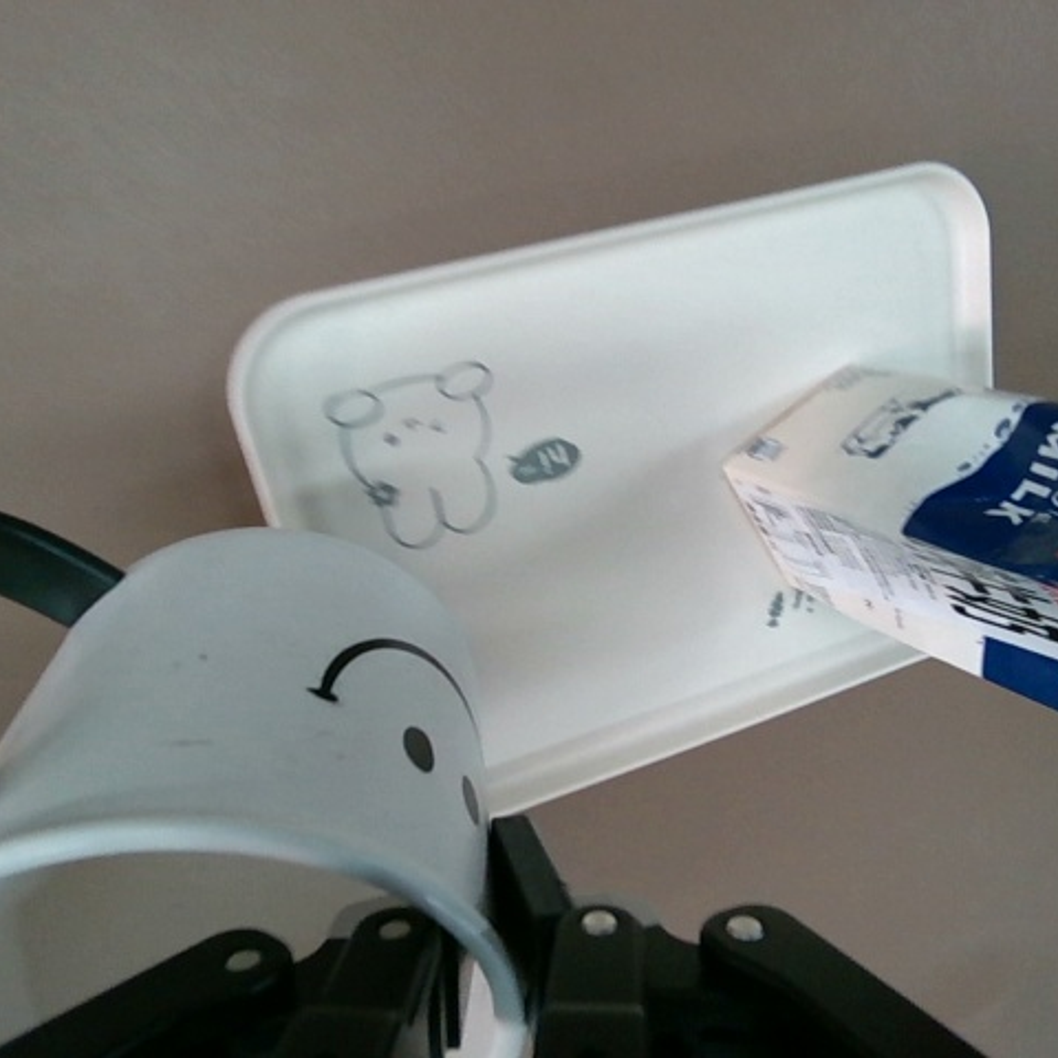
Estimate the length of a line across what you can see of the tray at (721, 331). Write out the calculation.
Physical size ≈ 22.0 cm
Opposite edges: (591, 235), (699, 744)
Apparent size = √((699 − 591)² + (744 − 235)²) = 520 px
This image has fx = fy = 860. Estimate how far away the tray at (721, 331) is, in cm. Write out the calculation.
Distance from the camera = focal length × physical size / apparent size = 860 × 22.0 / 520 = 36.4 cm
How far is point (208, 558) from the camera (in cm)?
15.7
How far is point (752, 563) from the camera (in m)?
0.373
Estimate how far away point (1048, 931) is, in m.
0.511
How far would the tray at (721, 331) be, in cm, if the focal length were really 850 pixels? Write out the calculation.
Distance from the camera = focal length × physical size / apparent size = 850 × 22.0 / 520 = 36.0 cm
